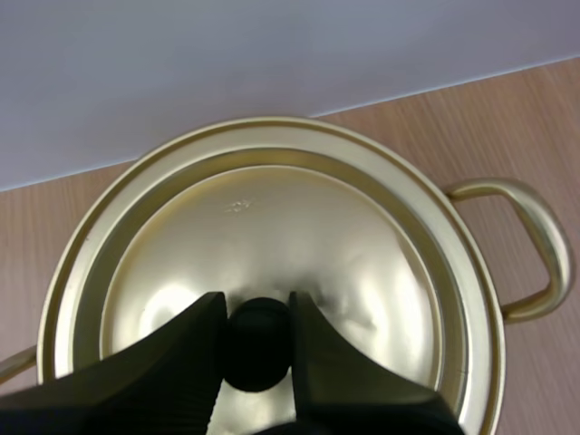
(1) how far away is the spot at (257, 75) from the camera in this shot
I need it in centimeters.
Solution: 17.6
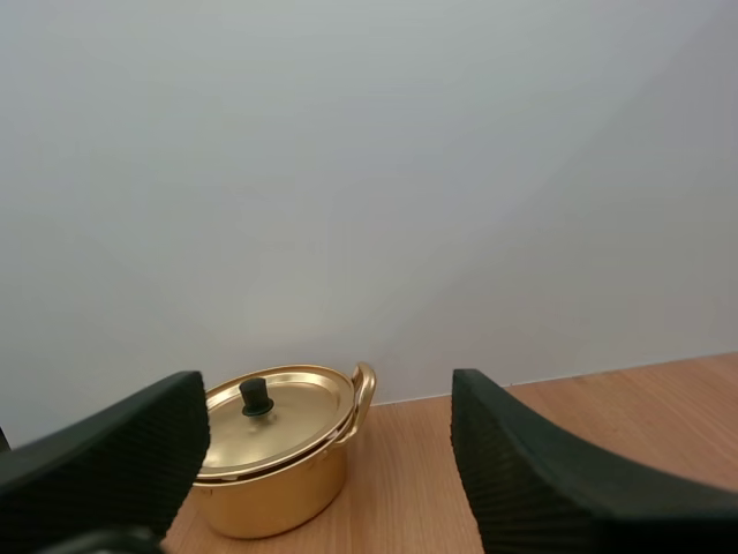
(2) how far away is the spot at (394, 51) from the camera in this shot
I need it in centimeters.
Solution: 41.4
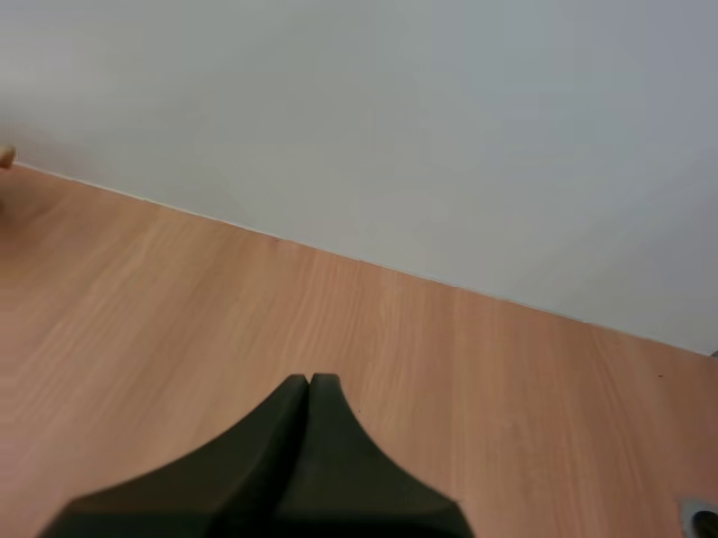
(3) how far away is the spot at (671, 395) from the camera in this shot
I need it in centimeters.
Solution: 45.8
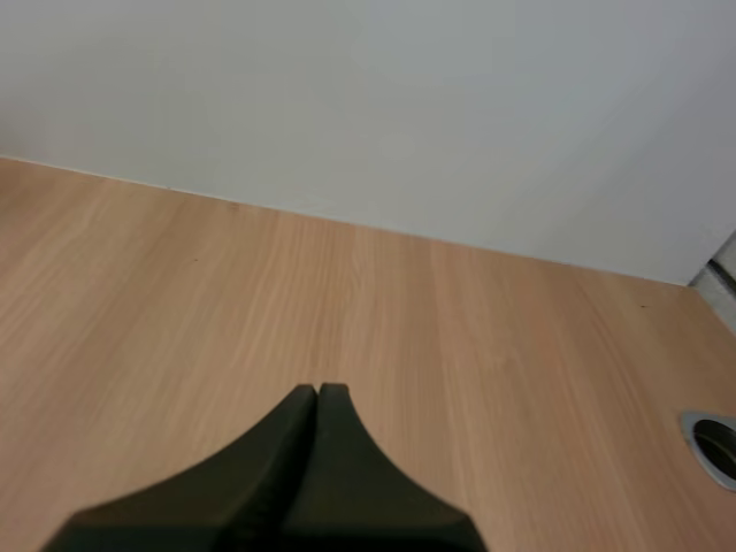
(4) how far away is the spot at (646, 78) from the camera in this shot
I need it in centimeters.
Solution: 37.8
